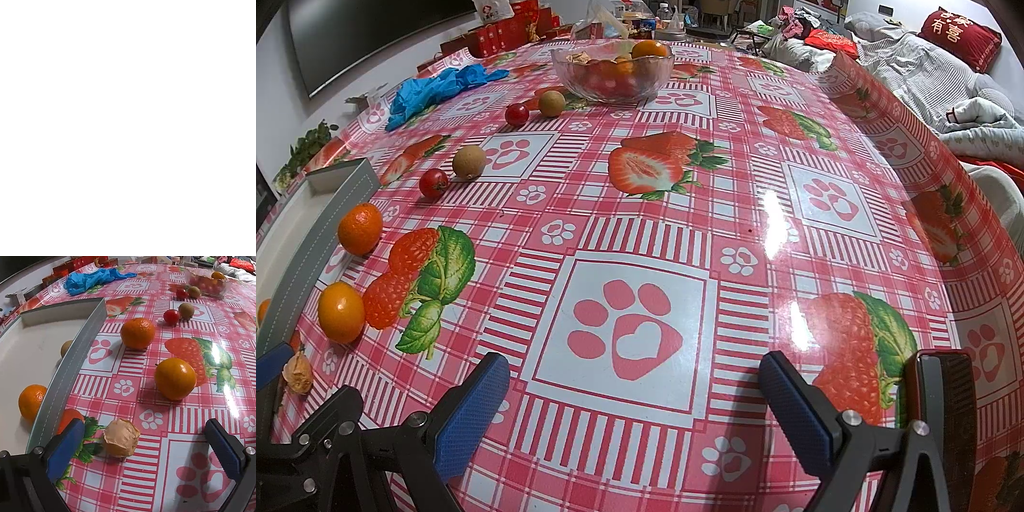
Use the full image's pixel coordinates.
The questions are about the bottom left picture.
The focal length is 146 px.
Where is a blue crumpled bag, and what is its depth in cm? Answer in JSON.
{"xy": [93, 280], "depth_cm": 31.0}
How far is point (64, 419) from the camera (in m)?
0.12
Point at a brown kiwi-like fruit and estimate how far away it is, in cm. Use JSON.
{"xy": [186, 311], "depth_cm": 19.4}
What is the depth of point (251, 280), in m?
1.00
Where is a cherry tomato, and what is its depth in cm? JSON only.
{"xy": [171, 317], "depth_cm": 18.6}
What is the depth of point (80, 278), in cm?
33.7
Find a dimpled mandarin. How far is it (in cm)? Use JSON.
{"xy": [137, 333], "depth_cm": 14.7}
